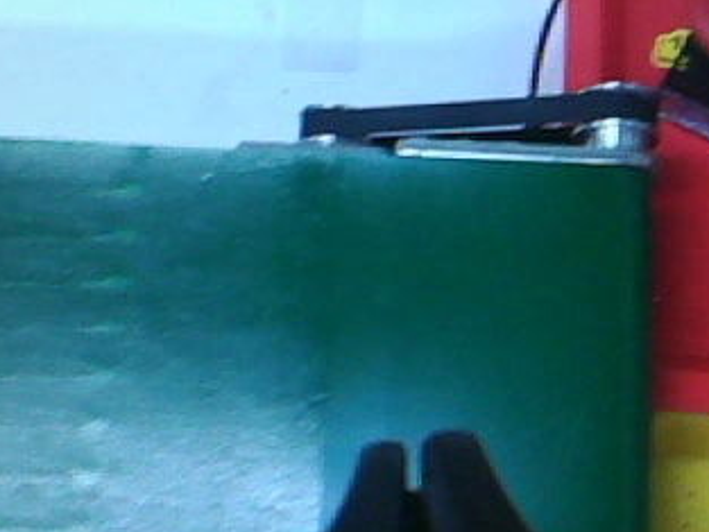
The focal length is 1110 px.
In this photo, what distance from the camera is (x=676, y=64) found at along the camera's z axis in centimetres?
37.1

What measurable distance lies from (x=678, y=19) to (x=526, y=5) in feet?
0.189

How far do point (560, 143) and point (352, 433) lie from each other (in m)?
0.114

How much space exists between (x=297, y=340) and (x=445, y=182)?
0.213 ft

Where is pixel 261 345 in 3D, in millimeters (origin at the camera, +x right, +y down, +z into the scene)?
(-27, 23, 330)

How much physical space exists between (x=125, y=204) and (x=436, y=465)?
0.256 metres

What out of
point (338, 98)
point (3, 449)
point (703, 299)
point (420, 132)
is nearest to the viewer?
point (3, 449)

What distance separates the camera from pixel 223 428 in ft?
1.068

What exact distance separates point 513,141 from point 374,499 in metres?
0.265

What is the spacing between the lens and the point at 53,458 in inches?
12.95

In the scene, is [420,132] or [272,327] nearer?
[272,327]

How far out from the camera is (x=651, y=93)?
33.7 cm

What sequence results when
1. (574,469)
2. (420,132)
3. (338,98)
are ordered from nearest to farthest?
(574,469)
(420,132)
(338,98)

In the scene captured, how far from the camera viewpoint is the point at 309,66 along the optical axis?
42.9 cm

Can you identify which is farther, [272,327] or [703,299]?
[703,299]

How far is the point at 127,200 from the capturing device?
34.7 centimetres

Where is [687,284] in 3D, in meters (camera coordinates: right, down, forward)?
(0.116, 0.006, 0.386)

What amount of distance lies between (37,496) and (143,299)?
6.3cm

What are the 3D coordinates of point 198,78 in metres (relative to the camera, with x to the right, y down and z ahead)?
(-0.060, -0.073, 0.433)

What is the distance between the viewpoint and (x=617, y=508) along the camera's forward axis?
30.5 cm

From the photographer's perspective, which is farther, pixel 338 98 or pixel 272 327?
pixel 338 98

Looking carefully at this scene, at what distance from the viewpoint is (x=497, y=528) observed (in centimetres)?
9.2

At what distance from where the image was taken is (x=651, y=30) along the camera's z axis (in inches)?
16.36
